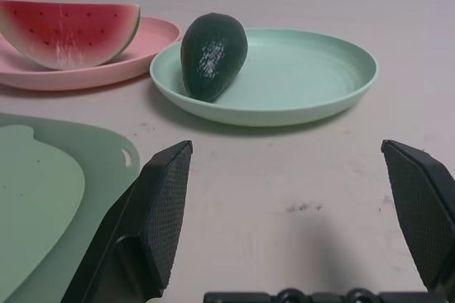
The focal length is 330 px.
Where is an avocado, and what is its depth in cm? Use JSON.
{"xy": [213, 54], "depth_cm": 24.5}
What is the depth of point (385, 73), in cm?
31.9
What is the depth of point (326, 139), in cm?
22.5
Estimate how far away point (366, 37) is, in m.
0.416
